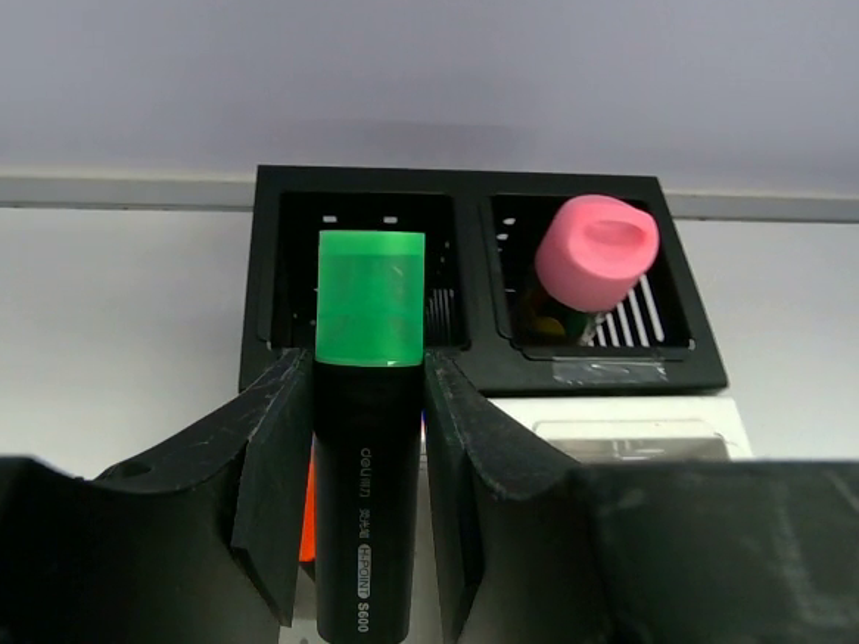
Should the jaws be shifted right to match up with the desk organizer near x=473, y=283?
yes
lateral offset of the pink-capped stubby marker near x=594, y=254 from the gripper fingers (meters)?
right 0.085 m
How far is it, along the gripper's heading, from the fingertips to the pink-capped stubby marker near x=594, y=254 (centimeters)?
7.2 cm
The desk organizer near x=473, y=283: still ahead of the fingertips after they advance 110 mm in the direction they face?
no
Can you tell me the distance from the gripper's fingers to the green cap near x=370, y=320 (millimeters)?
26 mm
